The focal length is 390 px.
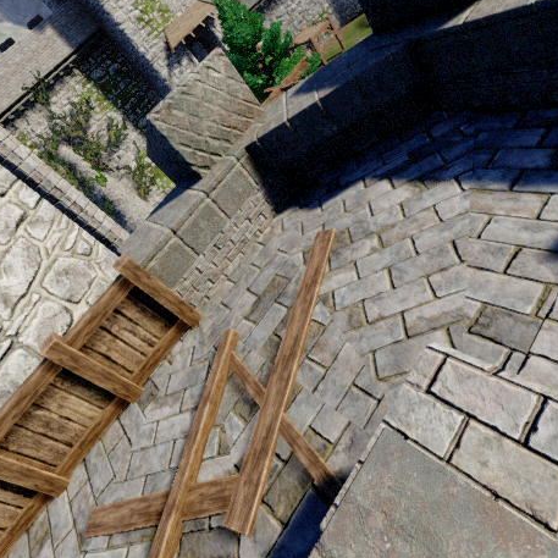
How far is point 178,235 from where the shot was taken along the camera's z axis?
4665 millimetres

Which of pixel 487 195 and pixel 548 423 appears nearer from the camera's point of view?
pixel 548 423

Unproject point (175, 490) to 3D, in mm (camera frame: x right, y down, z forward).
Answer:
(-873, 1763, 3442)

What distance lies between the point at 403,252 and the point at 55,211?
6.27 meters

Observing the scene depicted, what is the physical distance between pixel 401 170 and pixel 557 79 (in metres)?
1.61

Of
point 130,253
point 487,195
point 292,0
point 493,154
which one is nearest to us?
point 487,195

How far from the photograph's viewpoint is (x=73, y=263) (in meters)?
6.78

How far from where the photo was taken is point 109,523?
12.4 feet

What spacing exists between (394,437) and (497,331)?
5.07 feet

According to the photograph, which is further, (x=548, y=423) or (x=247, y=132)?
(x=247, y=132)

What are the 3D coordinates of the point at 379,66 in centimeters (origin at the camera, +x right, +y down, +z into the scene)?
(111, -236, 416)

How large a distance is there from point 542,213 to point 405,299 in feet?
4.15

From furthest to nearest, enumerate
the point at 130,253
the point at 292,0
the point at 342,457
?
the point at 292,0
the point at 130,253
the point at 342,457

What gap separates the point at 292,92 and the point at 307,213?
1662 millimetres

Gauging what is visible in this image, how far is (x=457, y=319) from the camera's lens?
303 cm

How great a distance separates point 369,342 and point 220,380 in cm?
158

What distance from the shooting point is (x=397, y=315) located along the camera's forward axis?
3335mm

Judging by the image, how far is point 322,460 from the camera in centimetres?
293

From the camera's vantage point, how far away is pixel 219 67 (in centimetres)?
470

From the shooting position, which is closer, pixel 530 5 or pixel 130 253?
pixel 530 5

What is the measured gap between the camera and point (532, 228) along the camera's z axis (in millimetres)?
3070

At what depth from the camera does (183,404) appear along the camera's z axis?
4223 millimetres

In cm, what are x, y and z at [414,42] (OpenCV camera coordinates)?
(144, -252, 397)
